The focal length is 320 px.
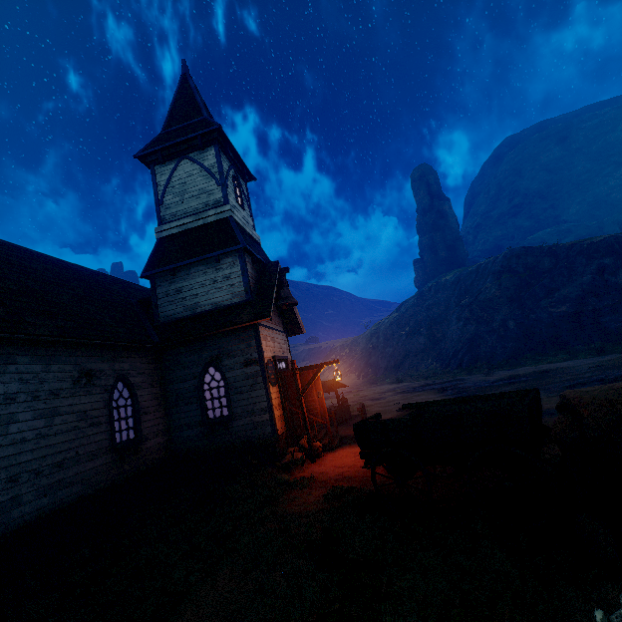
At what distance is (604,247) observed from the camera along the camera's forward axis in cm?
2925

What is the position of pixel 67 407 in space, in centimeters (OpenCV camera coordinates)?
(-622, 246, 815)

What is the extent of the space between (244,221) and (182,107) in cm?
665

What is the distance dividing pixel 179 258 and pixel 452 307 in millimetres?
40704

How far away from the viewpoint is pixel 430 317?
48154 mm

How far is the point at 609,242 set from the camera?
1157 inches

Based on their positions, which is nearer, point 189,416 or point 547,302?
point 189,416

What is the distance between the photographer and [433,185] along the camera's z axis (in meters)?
69.8

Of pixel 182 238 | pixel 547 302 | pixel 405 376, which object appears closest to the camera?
pixel 182 238

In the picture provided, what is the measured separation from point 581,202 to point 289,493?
99.5 metres

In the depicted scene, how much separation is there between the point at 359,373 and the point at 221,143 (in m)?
41.5

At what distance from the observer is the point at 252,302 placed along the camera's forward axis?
11627 millimetres

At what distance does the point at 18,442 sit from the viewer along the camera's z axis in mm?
6895

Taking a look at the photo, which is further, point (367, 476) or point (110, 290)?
point (110, 290)

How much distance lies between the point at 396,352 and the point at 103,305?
138 ft

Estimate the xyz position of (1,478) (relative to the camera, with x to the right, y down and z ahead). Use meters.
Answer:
(-6.26, 3.40, 6.45)

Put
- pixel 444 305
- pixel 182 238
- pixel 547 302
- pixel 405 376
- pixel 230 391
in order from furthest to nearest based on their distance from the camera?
pixel 444 305 → pixel 405 376 → pixel 547 302 → pixel 182 238 → pixel 230 391

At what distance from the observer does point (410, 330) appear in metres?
50.1

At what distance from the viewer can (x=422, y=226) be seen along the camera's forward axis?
2751 inches

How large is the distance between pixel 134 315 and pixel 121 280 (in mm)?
6234

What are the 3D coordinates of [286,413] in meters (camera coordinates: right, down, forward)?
(-0.92, 3.87, 12.01)

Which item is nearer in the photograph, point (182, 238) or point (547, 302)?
point (182, 238)

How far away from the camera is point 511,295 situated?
3429 cm
